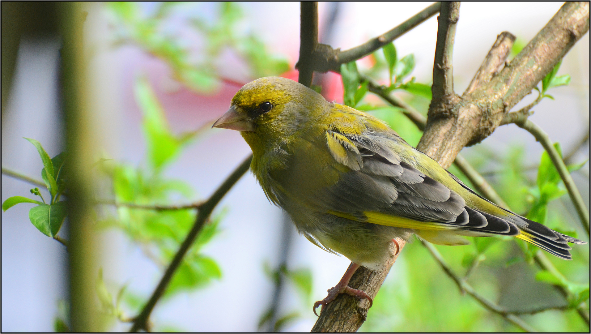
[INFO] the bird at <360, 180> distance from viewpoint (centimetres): 21.9
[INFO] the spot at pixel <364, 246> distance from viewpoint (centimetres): 22.0
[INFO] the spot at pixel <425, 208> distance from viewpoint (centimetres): 21.2
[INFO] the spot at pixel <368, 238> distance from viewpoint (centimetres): 22.2
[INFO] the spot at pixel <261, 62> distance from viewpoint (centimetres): 26.1
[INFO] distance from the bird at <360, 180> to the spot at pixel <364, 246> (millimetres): 25
